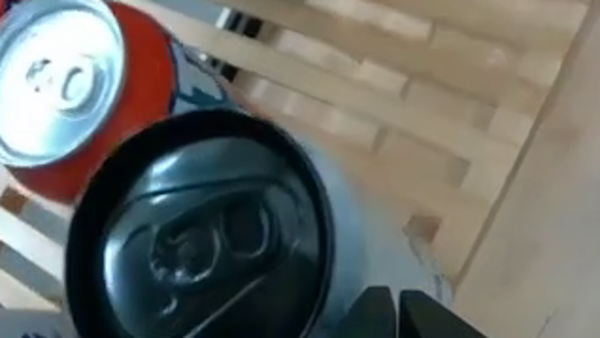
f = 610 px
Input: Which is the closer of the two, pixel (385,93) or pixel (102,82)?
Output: Pixel (102,82).
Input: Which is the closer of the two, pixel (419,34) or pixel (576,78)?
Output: Pixel (419,34).
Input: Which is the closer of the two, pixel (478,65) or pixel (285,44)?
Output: Pixel (478,65).
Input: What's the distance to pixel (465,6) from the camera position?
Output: 27.1cm.
